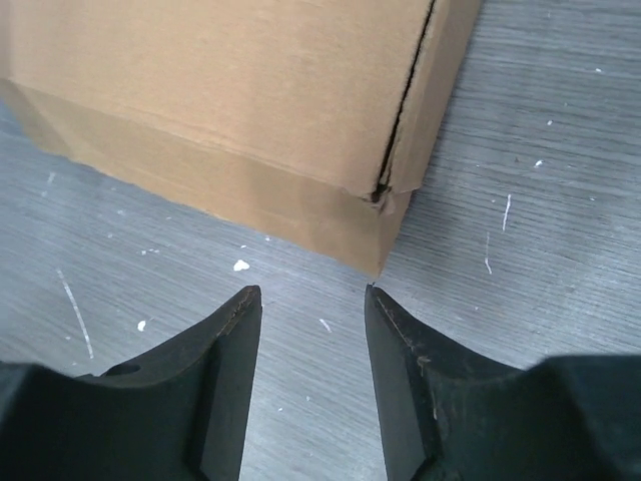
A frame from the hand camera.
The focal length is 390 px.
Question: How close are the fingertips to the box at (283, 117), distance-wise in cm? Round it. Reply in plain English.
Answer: That's about 7 cm.

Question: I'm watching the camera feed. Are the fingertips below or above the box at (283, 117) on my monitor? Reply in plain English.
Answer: The fingertips appear below the box at (283, 117) in the shot.

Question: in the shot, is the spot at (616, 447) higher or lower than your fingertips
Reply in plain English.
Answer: In the shot, the spot at (616, 447) appears lower than the fingertips.

